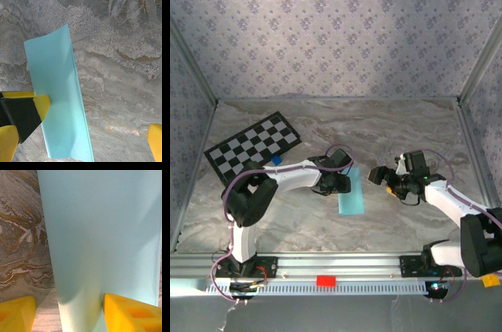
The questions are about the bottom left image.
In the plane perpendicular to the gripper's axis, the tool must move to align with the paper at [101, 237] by 2.3 centimetres to the right and 4.1 centimetres up.
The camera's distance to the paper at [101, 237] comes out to 9.1 centimetres.
